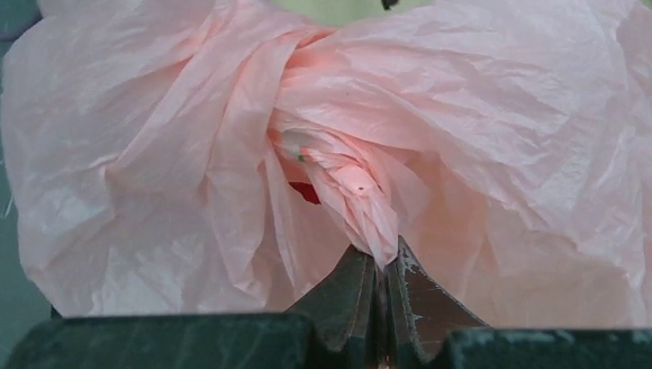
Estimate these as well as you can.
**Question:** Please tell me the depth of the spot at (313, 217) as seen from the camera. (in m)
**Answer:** About 0.138 m.

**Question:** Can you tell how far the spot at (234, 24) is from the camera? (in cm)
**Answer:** Maybe 13.2 cm.

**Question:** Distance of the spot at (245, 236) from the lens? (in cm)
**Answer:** Estimated at 13.7 cm.

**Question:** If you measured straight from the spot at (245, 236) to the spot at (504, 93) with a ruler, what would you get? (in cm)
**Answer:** My estimate is 7.9 cm.

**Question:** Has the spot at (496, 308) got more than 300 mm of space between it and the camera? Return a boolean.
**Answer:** False

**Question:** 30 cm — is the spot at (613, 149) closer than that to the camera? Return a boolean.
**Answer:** True

